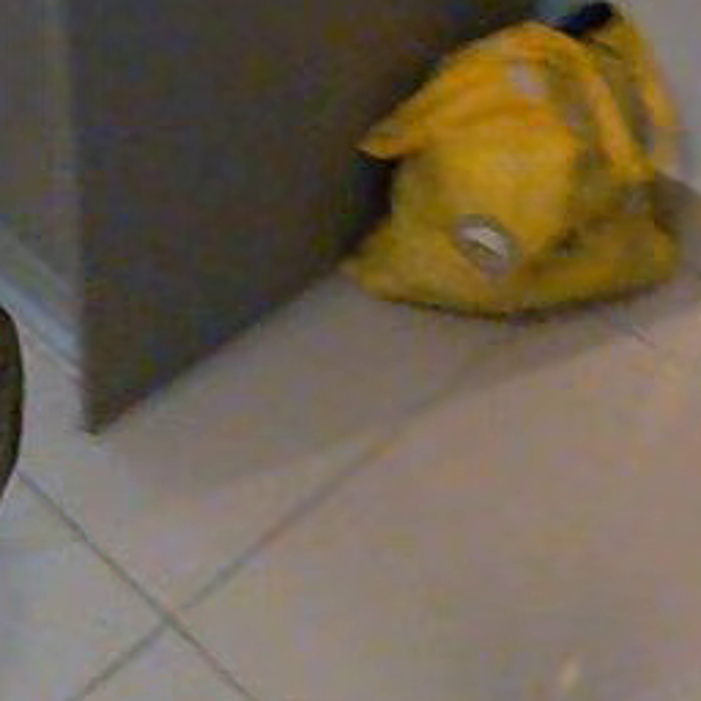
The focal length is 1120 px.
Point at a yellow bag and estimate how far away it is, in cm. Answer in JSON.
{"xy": [532, 149], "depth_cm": 91.1}
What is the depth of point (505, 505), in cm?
91.0
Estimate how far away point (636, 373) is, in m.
1.026
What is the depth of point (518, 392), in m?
0.999
